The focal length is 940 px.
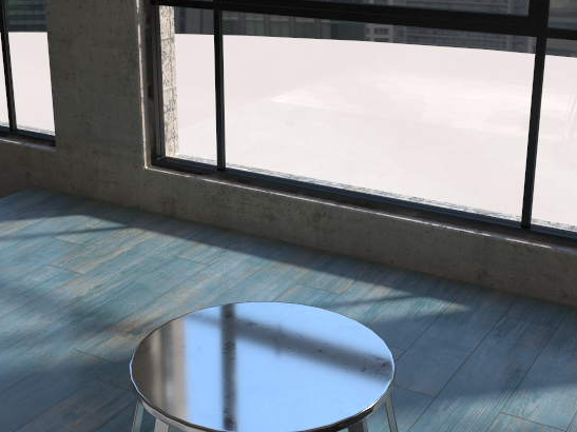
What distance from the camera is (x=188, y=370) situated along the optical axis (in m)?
1.57

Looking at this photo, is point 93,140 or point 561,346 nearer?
point 561,346

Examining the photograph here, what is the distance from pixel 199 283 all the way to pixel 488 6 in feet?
4.09

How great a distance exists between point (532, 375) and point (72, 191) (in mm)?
2104

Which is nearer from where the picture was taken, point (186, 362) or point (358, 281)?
point (186, 362)

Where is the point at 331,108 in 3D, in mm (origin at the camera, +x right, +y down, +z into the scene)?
(147, -369, 3180)

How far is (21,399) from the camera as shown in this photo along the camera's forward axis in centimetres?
237

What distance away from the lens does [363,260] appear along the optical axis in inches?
126

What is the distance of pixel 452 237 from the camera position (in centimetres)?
302

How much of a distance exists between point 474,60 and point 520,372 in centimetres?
96

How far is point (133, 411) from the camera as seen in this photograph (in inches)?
62.0

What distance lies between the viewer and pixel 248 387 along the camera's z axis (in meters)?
1.52

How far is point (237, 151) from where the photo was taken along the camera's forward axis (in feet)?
11.3

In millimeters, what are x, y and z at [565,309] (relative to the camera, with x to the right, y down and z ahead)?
(835, 280, 2861)

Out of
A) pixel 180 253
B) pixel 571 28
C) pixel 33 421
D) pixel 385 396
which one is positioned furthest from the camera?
pixel 180 253

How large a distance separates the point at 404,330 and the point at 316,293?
346 millimetres

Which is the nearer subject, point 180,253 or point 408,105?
point 408,105

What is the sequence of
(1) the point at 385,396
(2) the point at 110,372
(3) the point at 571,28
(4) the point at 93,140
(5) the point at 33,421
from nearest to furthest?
(1) the point at 385,396 → (5) the point at 33,421 → (2) the point at 110,372 → (3) the point at 571,28 → (4) the point at 93,140

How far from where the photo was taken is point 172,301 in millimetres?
2898

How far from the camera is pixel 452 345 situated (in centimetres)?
265

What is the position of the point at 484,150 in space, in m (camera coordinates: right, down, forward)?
(0.62, -0.21, 2.95)

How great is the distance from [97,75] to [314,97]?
0.92 metres

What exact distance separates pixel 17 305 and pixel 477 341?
1381 mm
